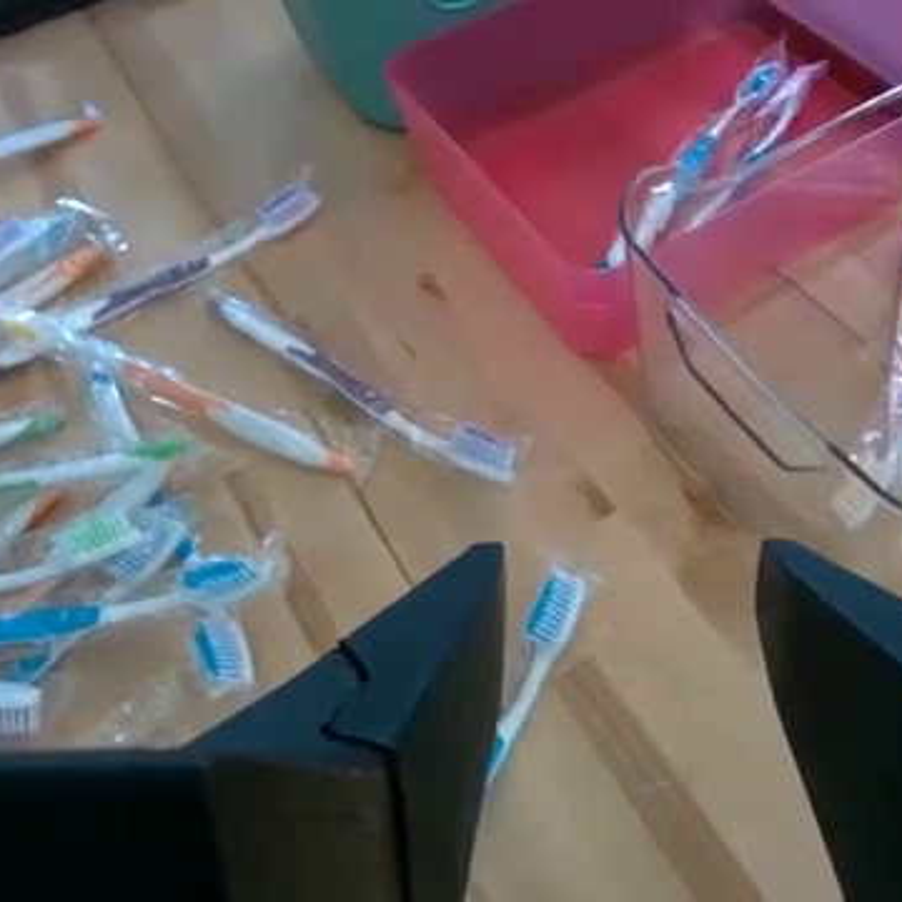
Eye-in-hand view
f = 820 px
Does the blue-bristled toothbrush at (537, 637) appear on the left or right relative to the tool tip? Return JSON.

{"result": "left"}

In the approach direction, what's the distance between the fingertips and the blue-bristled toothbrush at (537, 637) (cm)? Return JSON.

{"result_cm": 16.2}

